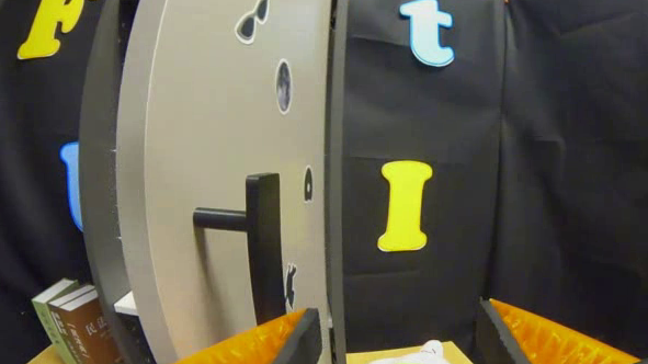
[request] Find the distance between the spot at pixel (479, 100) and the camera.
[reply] That's 120.9 cm.
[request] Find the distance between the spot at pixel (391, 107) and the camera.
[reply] That's 117.9 cm.
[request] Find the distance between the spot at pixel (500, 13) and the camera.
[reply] That's 120.2 cm.
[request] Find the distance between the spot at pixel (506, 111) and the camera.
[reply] That's 121.8 cm.
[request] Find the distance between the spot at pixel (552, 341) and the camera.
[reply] That's 9.1 cm.
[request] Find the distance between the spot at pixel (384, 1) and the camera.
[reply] That's 115.9 cm.
